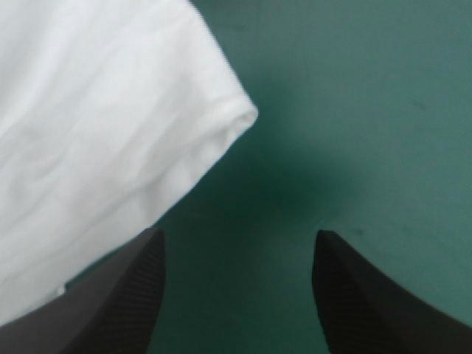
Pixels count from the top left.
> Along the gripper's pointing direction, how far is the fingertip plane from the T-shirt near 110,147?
3.7 centimeters
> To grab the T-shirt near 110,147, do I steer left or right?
left
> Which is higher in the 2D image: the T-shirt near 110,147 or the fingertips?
the T-shirt near 110,147
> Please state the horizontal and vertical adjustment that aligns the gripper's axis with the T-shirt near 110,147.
5.2 centimeters left; 2.6 centimeters up
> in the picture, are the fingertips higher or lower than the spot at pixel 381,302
higher
